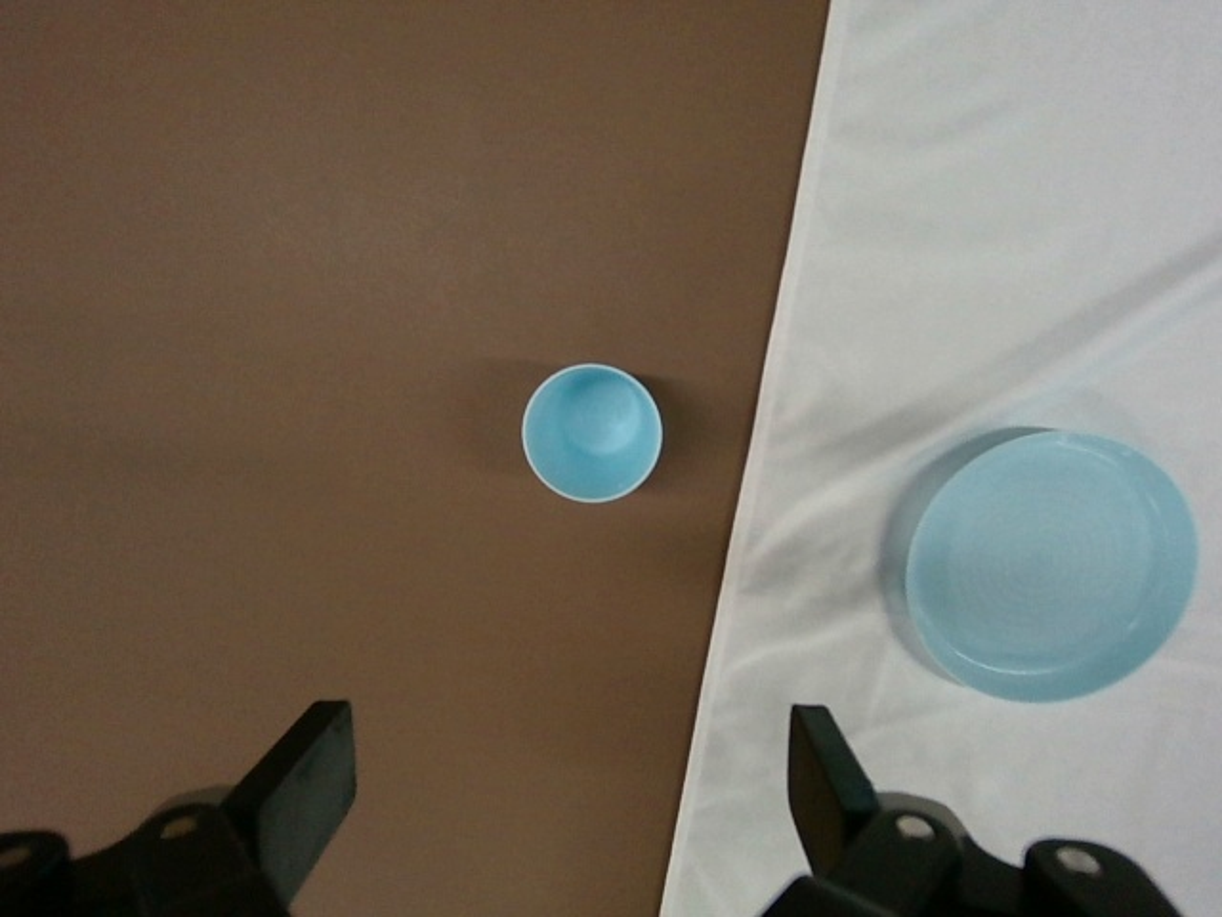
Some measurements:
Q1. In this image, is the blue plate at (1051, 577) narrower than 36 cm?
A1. yes

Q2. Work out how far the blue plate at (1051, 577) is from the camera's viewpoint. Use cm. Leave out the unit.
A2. 49

